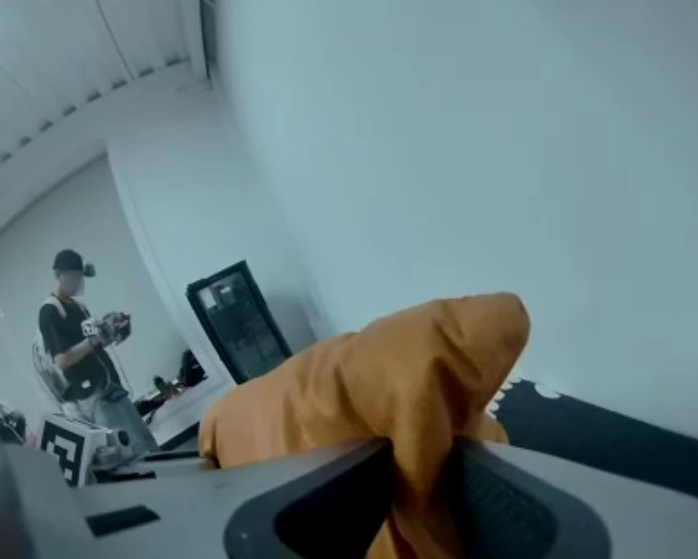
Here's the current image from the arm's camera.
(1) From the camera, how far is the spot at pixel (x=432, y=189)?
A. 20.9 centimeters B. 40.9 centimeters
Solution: B.
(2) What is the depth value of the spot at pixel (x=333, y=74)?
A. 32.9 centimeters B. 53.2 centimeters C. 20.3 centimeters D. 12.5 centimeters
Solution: B.
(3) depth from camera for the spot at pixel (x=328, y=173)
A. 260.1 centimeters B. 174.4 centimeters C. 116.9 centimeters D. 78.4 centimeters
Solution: D.
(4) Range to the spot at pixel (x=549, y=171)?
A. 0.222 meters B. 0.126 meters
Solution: A.
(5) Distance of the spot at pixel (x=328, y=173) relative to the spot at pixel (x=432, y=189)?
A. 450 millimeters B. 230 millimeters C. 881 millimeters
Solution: A.
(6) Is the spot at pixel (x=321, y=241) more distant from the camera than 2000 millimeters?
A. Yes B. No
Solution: B.
